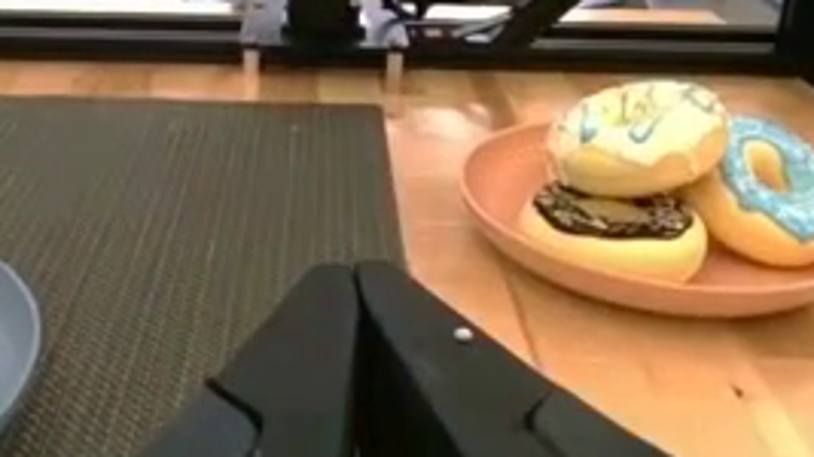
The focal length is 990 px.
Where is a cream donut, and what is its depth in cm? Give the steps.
Location: (638, 141)
Edge pixels: (547, 138), (724, 138)
Size in the image = 724 - 547 = 177 px
True size: about 7.8 cm
Depth = focal length * true size / size in the image = 990 * 7.8 / 177 = 43.6 cm
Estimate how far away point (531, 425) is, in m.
0.07
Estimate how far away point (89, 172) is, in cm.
55.0
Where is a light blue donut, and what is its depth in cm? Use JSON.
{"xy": [806, 205], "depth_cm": 44.3}
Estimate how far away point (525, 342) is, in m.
0.41
